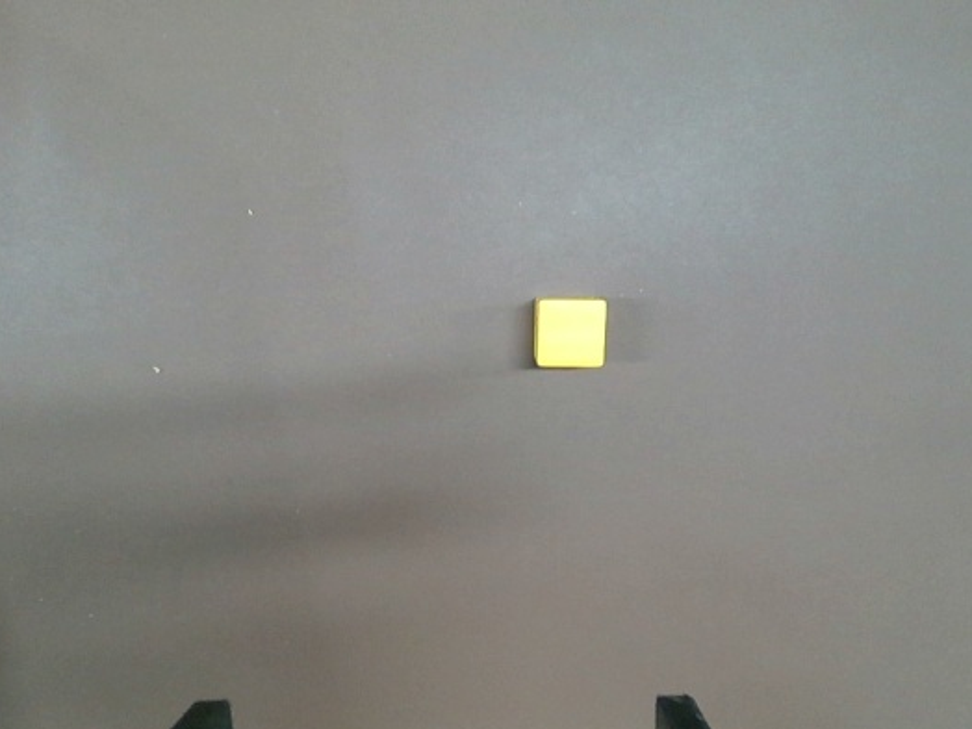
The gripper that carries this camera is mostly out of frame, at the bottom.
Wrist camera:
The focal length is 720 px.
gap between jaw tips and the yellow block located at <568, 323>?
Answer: 0.410 m
